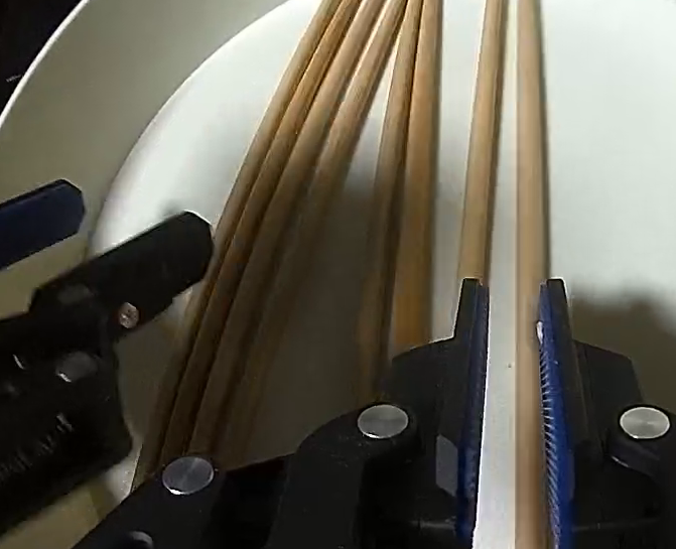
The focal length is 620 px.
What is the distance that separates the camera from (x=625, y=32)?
0.548 ft

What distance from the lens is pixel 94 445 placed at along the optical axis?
0.106 m

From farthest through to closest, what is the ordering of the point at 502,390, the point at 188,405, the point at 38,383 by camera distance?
the point at 188,405 > the point at 502,390 > the point at 38,383

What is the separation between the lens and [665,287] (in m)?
0.143

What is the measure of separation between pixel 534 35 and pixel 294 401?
13.6 centimetres

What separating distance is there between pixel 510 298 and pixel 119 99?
0.173 m

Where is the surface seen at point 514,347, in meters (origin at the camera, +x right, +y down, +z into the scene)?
(0.045, 0.020, 0.157)

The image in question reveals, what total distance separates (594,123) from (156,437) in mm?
169

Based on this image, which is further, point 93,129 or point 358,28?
point 93,129

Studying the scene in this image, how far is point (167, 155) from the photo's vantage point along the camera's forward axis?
0.788 feet

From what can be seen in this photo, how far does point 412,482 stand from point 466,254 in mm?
100

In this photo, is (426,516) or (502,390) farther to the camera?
(502,390)

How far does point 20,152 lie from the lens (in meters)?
0.215

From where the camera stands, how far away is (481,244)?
0.168 m

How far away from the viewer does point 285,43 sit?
230 mm

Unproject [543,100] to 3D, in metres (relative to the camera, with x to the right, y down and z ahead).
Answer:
(0.061, -0.052, 0.174)

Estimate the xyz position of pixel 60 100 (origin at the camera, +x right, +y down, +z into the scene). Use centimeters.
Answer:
(-11.2, -6.1, 22.1)

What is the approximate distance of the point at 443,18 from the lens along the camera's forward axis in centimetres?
19.9

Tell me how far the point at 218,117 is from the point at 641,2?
0.160 meters

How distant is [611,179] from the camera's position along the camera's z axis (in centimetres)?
15.8

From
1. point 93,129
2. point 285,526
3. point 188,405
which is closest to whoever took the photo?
point 285,526

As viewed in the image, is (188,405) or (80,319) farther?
(188,405)

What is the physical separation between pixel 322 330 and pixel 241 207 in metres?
0.052
